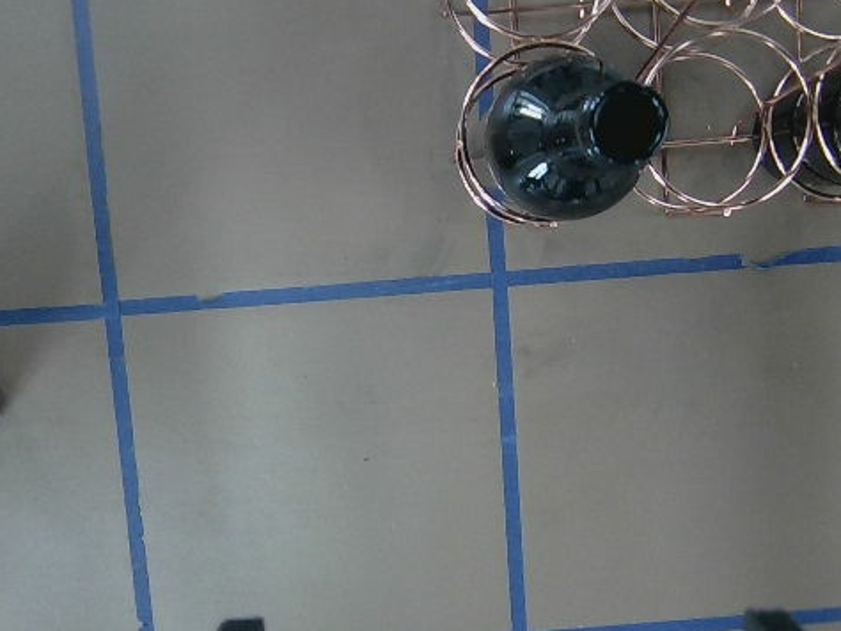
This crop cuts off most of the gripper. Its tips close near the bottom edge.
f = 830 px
> What's the lateral misalignment of the bottle @ (602, 133) relative to the jaws? In millimetres, please. Answer in JSON. Positive means left.
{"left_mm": -40}
> In the picture from the camera on the wrist, what's the up/down difference between the bottle @ (602, 133) and the gripper's direction line? In millimetres, please. Answer in JSON. Positive means up.
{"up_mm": 109}
> How far does the TCP still need to travel forward to reach the level of the bottle @ (602, 133)? In millimetres, please. Answer in JSON.
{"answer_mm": 115}
